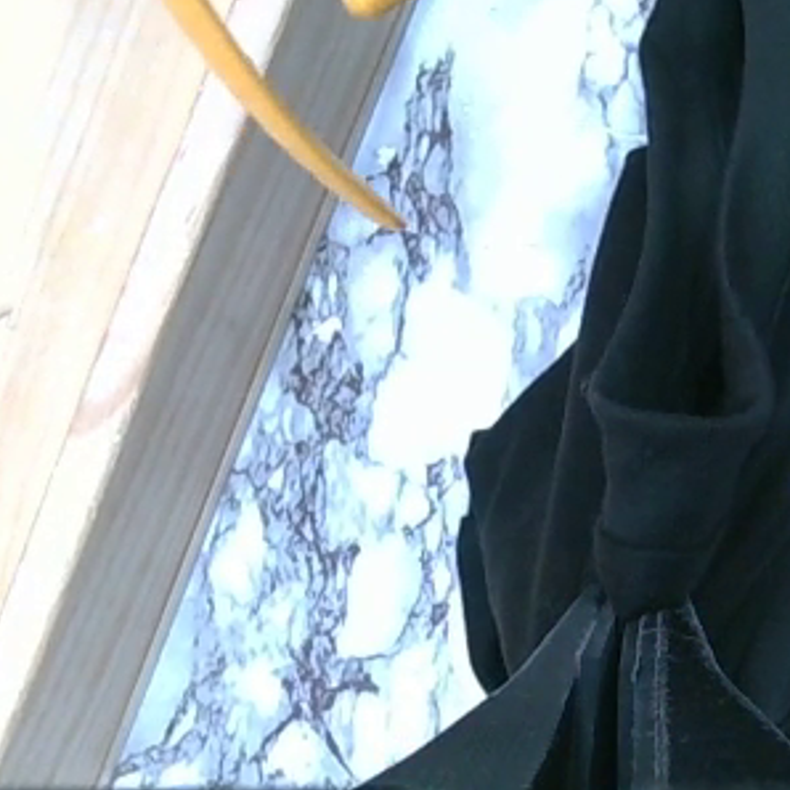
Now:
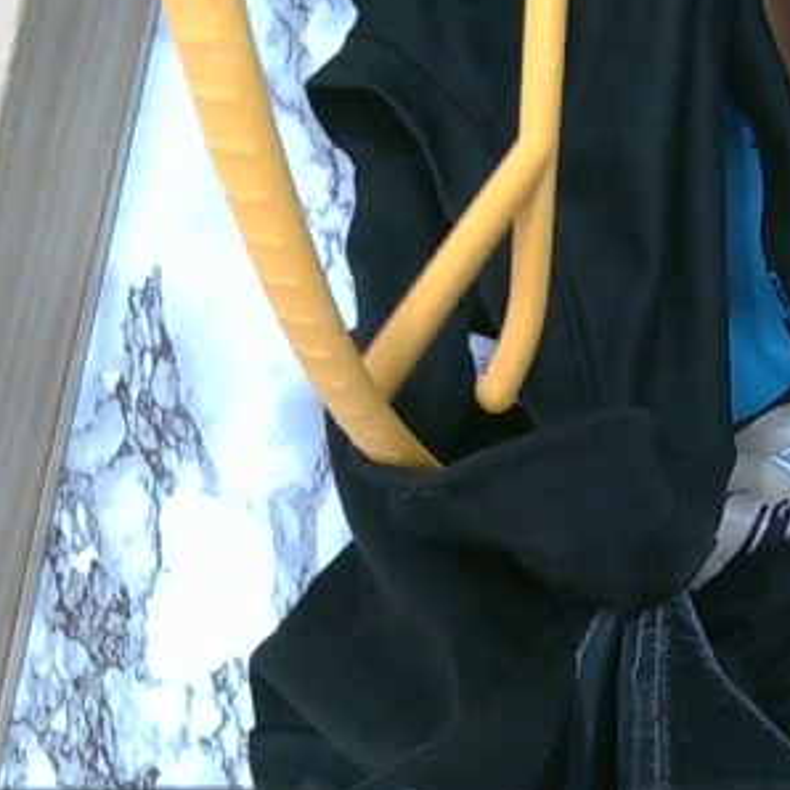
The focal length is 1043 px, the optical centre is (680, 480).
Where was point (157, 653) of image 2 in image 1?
[379, 435]
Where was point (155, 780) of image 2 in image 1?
[353, 557]
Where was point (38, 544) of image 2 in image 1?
[288, 304]
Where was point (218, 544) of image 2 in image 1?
[459, 340]
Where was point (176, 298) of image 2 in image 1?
[464, 85]
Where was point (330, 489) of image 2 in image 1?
[577, 307]
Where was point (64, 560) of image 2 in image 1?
[309, 326]
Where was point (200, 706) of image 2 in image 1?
[410, 495]
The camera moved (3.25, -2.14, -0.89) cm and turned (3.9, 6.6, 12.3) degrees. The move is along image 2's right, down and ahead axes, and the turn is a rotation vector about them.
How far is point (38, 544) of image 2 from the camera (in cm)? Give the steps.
Match in image 1: (288, 304)
Lens distortion: too large to triangulate
Estimated depth: about 31.2 cm
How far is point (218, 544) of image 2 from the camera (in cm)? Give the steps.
Match in image 1: (459, 340)
Lens distortion: small
Corrected for the turn = (459, 340) rotated by (-3.9, -6.6, -12.3) degrees = (314, 472)
Shift in x = 314 - 218 = 96 px
Pixels from centre = 314 - 680 = -366 px
Depth = (focal length * move right - pixels from centre * move ahead) / shift = (1043 * 3.25 - (-366) * (-0.89)) / 96 = (3389.75 - 325.74) / 96 = 3064.01 / 96 = 31.9 cm
